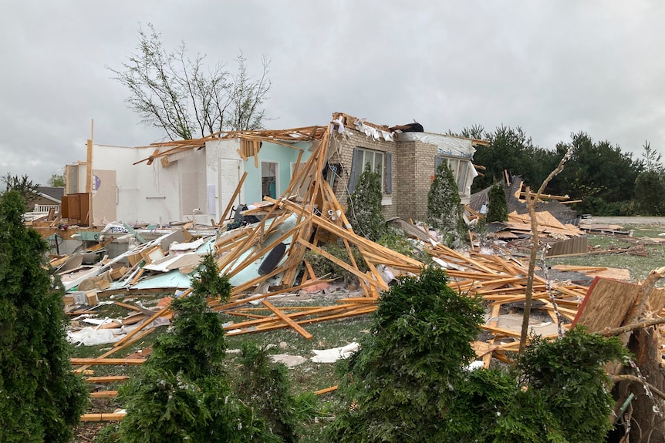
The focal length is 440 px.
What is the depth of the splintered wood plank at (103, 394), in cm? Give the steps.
Edges: (89, 394), (118, 393)
True size ≈ 28.7 cm
Size in the image = sqrt((118 - 89)^2 + (394 - 393)^2) = 29 px
Depth = focal length * true size / size in the image = 440 * 28.7 / 29 = 435.4 cm
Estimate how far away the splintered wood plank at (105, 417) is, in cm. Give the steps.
Edges: (80, 417), (124, 417)
True size ≈ 37.6 cm
Size in the image = 124 - 80 = 44 px
Depth = focal length * true size / size in the image = 440 * 37.6 / 44 = 376.0 cm
